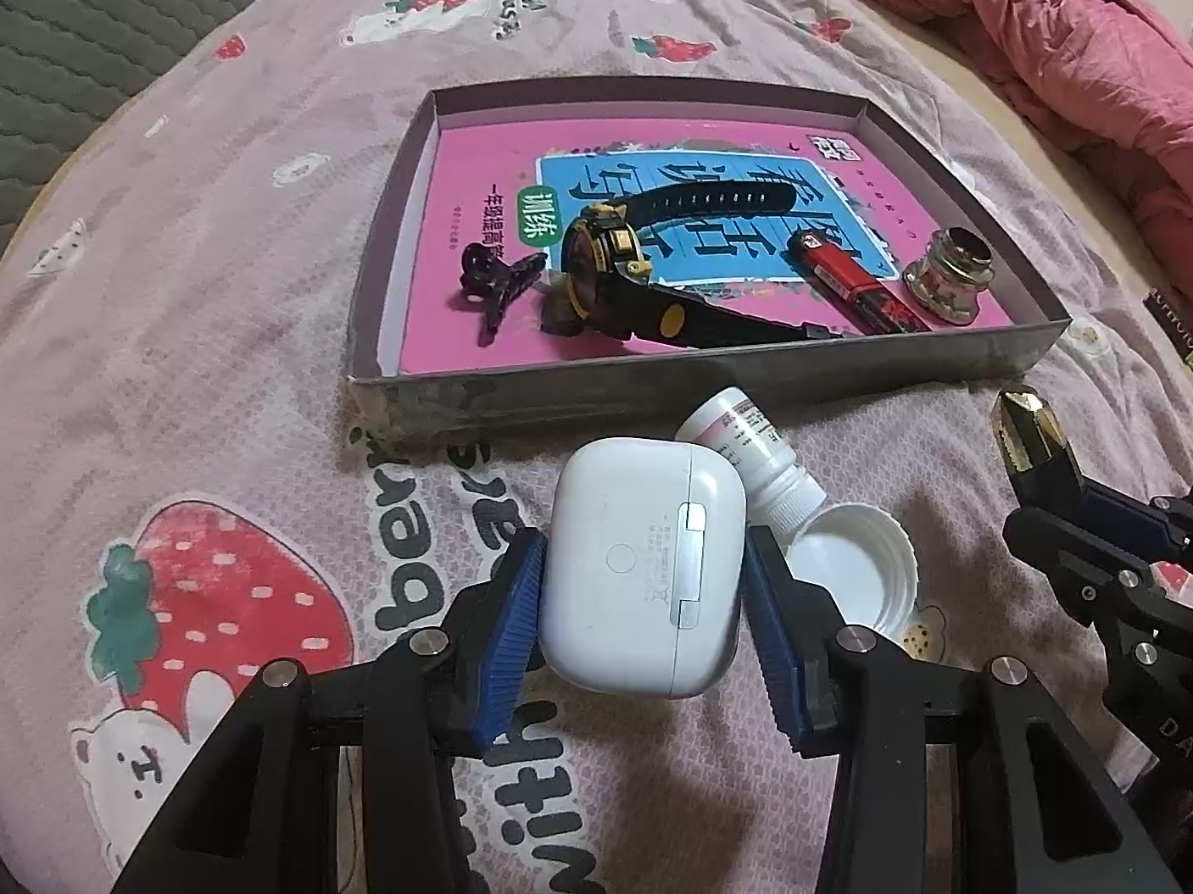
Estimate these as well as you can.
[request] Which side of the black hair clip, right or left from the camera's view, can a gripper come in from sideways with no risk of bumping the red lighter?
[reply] left
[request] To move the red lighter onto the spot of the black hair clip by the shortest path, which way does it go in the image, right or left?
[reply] left
